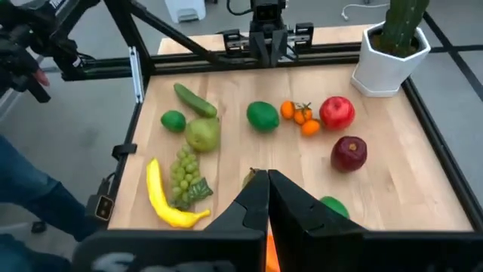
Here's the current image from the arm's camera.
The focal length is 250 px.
Would shoving the apple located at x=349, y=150 rightward bring it closer to the middle of the picture?
A: no
B: yes
Answer:
A
If a hook dragged the apple horizontally until it lined up with the picture's centre, would it move right or left?
A: left
B: right
Answer:
A
